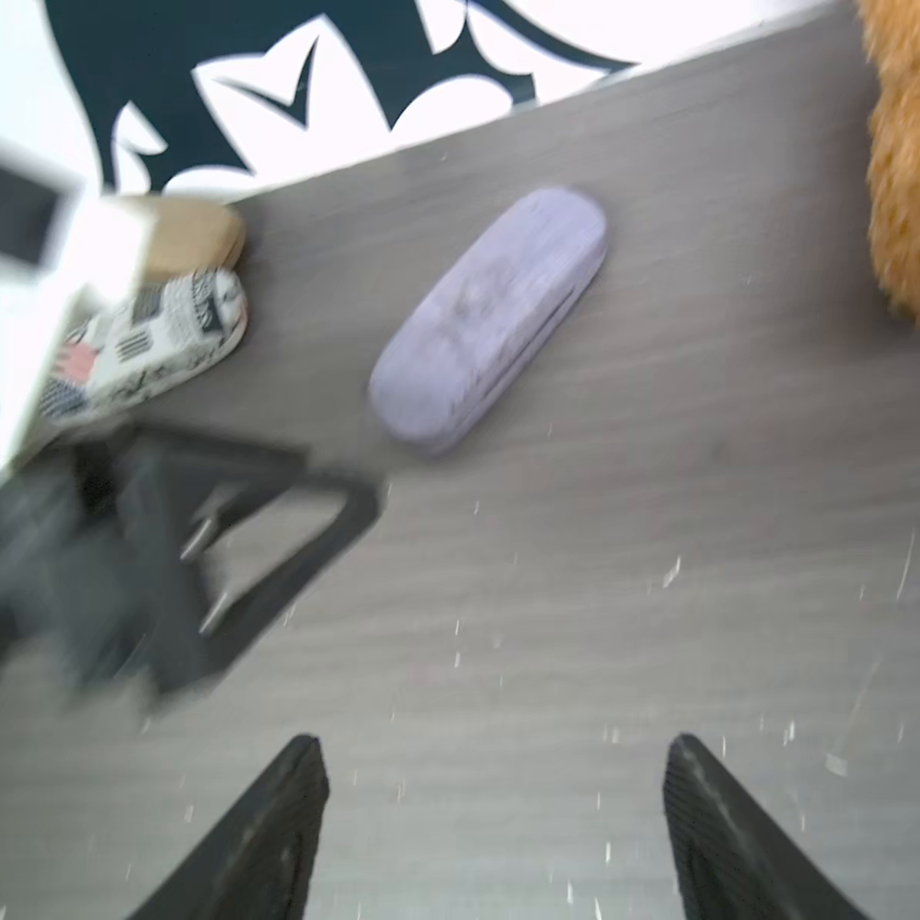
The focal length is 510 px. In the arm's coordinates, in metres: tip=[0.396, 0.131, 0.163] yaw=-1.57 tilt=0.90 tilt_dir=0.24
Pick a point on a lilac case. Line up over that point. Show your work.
Lilac case: at (455, 356)
Where the gripper would land: (604, 725)
Error right in the image ~ -0.066 m
Error up in the image ~ 0.172 m
Image right, in the arm's axes = (cos(yaw), sin(yaw)) = (cos(-1.57), sin(-1.57)) = (0.001, -1.000)
Image up, in the arm's axes = (-sin(yaw), cos(yaw)) = (1.000, 0.001)
Move = error right * image right + error up * image up = -0.066 * (0.001, -1.000) + 0.172 * (1.000, 0.001) = (0.172, 0.066) m
Goal = tip + move = (0.396, 0.131) + (0.172, 0.066) = (0.568, 0.197) m
Distance to move = sqrt(0.172**2 + 0.066**2) = 0.184 m
Already lined up (within 0.02 m)? 0.184 >= 0.02, so no
